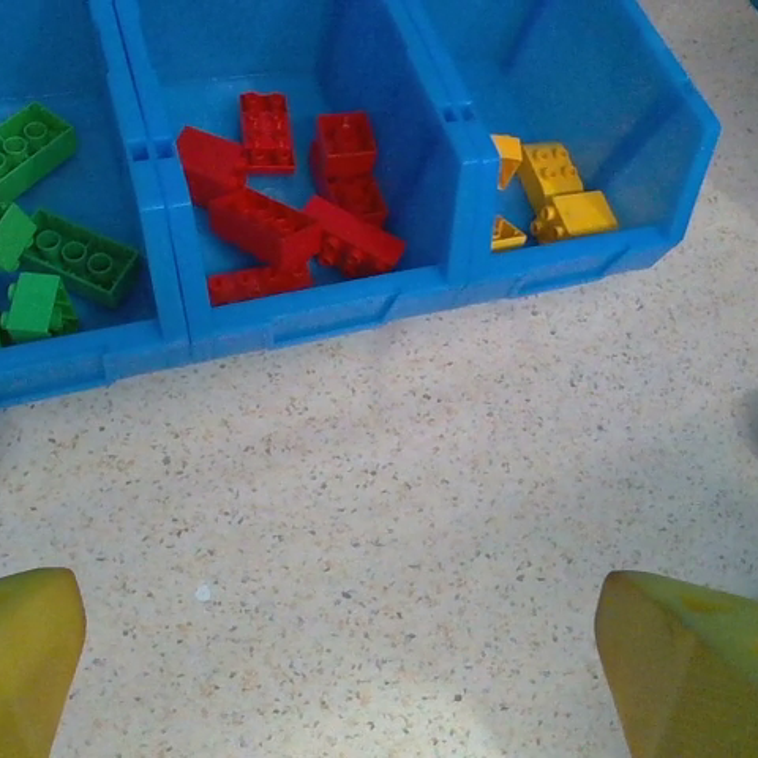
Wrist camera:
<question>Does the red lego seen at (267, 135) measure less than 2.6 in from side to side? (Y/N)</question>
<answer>Y.</answer>
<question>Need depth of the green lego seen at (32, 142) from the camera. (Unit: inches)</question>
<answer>14.3 in.</answer>
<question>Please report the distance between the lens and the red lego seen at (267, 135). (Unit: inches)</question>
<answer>15.7 in.</answer>
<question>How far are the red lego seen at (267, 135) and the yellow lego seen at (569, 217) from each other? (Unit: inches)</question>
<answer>8.0 in.</answer>
